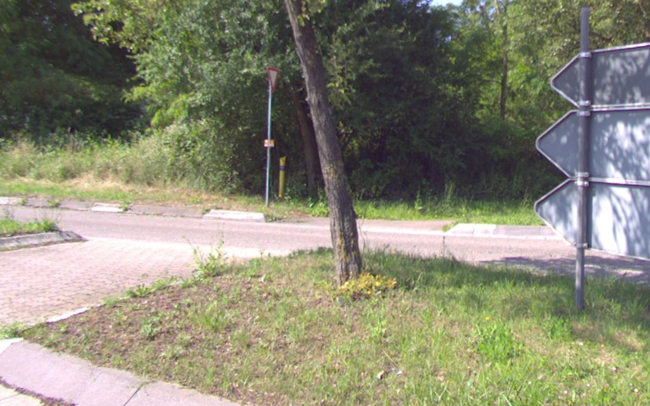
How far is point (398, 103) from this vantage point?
15688 mm

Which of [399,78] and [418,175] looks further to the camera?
[418,175]

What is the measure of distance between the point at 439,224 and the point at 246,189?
633 cm

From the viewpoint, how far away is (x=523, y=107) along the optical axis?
22464 mm

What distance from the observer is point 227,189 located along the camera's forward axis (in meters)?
18.5

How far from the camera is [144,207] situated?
15.1 meters

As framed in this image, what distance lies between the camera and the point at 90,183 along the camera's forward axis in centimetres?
1970

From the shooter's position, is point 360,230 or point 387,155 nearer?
point 360,230

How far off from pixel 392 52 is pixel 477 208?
455 cm

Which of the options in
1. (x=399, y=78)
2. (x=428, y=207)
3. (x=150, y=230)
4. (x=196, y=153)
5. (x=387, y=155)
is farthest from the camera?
(x=387, y=155)

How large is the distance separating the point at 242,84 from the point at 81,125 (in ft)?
41.1

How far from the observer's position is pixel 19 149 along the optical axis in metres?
23.6

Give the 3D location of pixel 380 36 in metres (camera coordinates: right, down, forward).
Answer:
(1.23, -3.60, 14.58)

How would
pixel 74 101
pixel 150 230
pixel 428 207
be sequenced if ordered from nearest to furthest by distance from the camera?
pixel 150 230 → pixel 428 207 → pixel 74 101

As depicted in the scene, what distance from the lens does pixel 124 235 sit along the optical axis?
10959 millimetres

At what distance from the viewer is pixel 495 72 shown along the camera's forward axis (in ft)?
57.9

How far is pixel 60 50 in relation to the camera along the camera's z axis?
27.8 meters

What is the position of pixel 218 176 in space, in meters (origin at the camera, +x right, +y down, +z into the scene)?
(-2.84, -0.74, 18.96)

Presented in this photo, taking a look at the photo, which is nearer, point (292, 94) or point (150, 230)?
point (150, 230)

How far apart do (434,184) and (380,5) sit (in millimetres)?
4800

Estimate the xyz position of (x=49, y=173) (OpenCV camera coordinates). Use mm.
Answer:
(-7729, -897, 20645)

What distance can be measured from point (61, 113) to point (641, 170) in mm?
24575

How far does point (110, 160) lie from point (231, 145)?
3.98m
